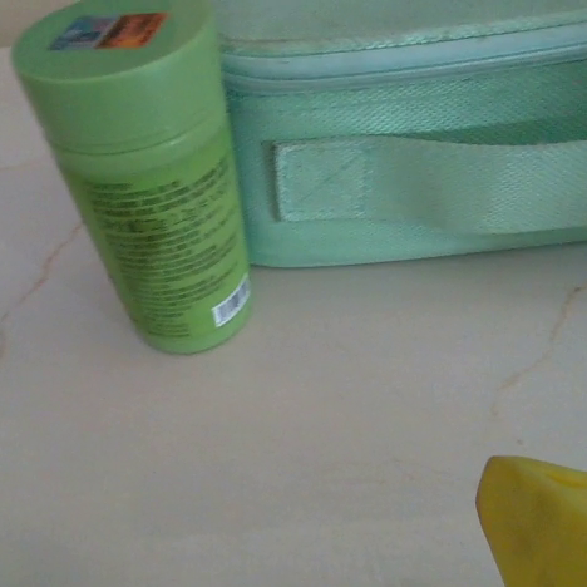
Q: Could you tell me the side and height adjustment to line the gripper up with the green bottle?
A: 0.8 inches to the left, then 1.7 inches up
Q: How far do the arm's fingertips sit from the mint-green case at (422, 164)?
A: Approx. 4.4 inches
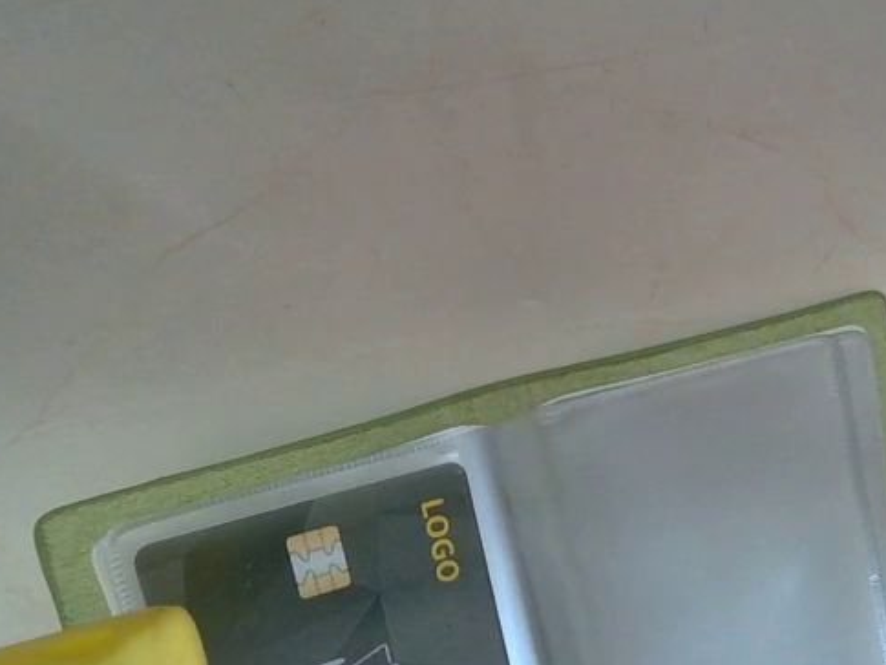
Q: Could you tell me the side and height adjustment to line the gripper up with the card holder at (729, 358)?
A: 1.4 inches to the right, then 0.5 inches up
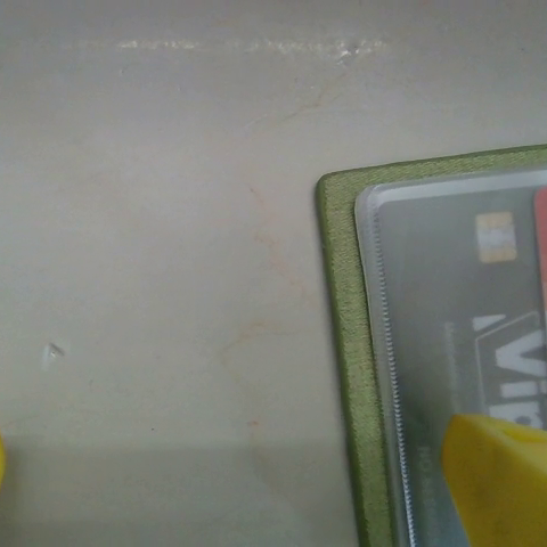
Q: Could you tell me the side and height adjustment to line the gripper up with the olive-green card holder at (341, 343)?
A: 1.1 inches to the right, then 0.4 inches up
